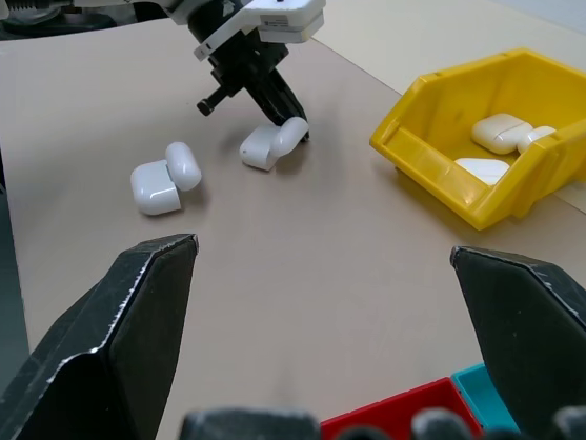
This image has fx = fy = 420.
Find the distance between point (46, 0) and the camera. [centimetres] 26
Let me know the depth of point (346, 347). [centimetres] 22
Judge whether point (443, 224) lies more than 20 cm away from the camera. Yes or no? yes
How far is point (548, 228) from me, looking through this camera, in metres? 0.29
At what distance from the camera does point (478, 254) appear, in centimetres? 9
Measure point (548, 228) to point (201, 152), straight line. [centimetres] 28
